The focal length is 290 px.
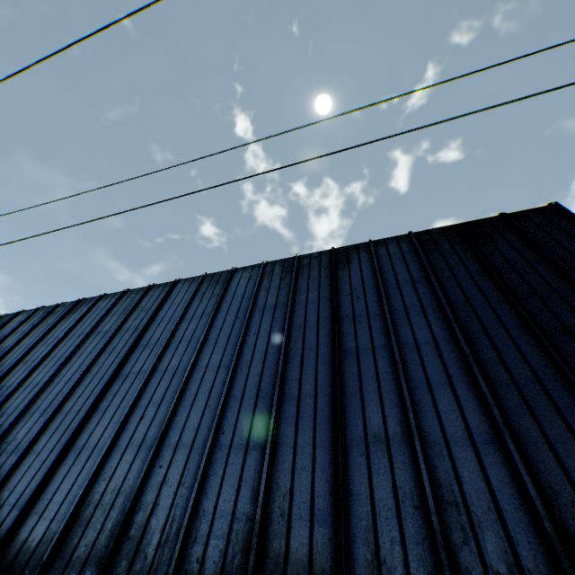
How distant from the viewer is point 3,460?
798cm

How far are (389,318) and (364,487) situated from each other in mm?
3961

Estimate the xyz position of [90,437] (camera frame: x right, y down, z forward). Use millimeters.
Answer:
(-5265, 4018, 7676)

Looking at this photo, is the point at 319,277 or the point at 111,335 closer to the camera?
the point at 319,277

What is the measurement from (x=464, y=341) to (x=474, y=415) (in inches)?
69.3

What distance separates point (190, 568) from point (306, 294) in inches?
274

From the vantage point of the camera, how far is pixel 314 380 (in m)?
6.98

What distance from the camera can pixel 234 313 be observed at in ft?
32.9

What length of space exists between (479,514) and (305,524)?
106 inches

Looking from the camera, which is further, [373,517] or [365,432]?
[365,432]

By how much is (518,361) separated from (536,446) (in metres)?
1.70

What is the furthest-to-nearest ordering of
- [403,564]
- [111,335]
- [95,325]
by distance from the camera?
[95,325] > [111,335] > [403,564]

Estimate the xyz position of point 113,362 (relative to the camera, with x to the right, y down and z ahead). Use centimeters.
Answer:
(-599, 258, 991)

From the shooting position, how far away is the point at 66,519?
237 inches

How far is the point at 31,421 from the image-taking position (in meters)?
8.84

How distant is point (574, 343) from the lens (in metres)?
5.83

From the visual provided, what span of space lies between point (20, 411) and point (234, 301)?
7.55 m

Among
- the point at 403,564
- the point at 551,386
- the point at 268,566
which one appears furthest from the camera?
the point at 551,386

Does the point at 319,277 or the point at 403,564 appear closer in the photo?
the point at 403,564

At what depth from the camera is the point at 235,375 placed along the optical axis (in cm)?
785

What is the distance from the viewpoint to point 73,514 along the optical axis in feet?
20.2

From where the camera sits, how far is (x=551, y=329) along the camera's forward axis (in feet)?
20.4

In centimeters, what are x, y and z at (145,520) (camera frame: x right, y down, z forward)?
(-279, 460, 567)
